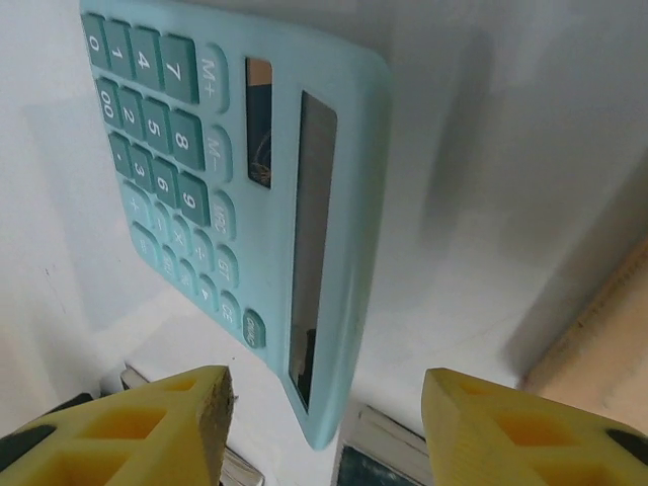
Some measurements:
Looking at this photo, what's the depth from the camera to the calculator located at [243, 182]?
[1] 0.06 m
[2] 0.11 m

2

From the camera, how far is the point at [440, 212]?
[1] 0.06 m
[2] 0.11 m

2

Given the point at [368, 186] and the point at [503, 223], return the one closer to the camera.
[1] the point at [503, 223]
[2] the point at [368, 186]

2

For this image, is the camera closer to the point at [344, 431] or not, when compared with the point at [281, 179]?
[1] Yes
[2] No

2

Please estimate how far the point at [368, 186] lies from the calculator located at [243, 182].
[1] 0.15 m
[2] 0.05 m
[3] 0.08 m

2

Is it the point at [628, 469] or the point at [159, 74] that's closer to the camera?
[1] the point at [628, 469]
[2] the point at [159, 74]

1

